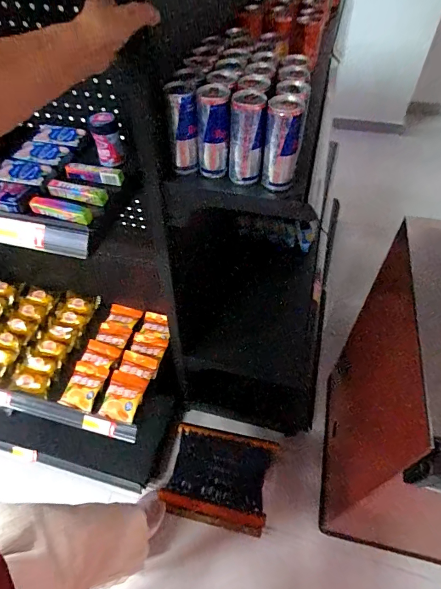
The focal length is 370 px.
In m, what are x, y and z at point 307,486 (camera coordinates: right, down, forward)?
(0.288, 0.637, 1.224)

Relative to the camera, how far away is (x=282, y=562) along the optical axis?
3.635ft

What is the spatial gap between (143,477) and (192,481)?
0.734ft

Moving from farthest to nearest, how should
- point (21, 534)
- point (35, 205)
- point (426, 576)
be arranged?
1. point (426, 576)
2. point (35, 205)
3. point (21, 534)

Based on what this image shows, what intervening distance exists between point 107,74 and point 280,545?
1313mm

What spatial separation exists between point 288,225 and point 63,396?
918 millimetres

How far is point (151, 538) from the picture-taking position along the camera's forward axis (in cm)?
114.7

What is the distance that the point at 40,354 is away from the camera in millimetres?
1093

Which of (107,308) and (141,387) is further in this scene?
(107,308)

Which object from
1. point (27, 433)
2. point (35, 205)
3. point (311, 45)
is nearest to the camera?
point (35, 205)

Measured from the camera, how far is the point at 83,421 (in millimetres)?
998

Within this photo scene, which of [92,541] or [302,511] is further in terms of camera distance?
[302,511]

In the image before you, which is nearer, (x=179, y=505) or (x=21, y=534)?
(x=21, y=534)

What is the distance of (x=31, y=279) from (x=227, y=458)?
0.868 m

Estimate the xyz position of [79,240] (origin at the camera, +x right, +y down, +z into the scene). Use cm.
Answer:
(-21.9, -8.4, 57.1)

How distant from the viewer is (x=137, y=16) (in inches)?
17.77

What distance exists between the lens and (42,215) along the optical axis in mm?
586

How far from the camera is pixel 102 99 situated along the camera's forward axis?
0.696 metres

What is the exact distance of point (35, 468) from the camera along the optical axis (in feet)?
4.121

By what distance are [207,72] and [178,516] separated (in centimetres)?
124.6

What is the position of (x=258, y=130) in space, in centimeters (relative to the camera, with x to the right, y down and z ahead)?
(5.9, -24.9, 56.2)

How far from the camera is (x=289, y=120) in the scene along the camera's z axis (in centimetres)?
53.2

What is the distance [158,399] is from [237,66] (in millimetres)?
1154
